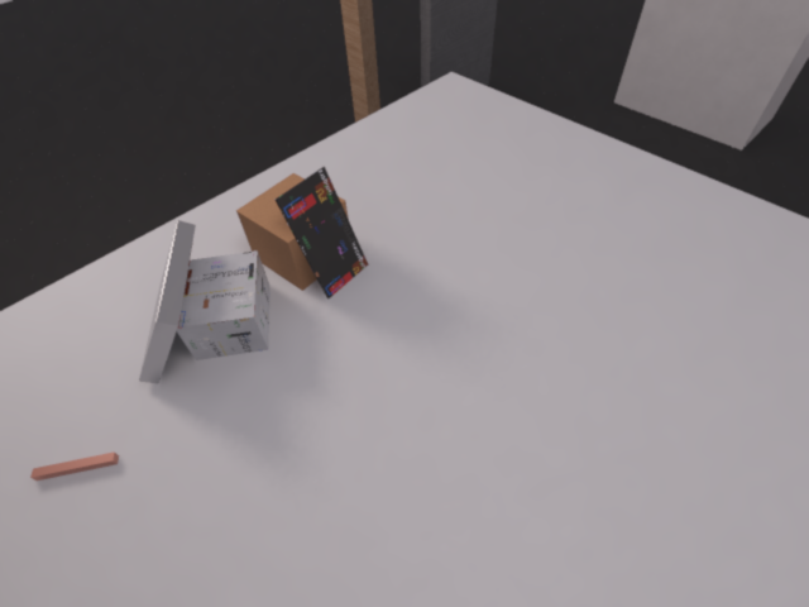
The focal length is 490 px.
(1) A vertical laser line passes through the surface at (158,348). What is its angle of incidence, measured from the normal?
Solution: 90°
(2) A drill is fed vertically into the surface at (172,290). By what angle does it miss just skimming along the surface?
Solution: 58°
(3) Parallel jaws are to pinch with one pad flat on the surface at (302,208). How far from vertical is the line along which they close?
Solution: 68°
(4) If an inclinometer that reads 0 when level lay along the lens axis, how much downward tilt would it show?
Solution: 50°
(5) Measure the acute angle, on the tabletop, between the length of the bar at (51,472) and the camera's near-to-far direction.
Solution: 81°
